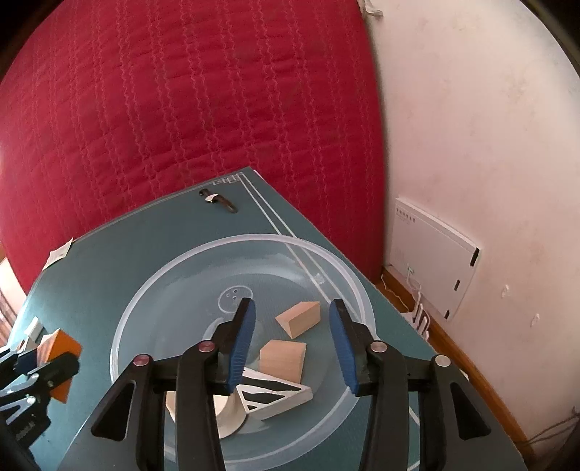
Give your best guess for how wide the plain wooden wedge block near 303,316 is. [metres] 0.023 metres
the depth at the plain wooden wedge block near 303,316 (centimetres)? 17.2 centimetres
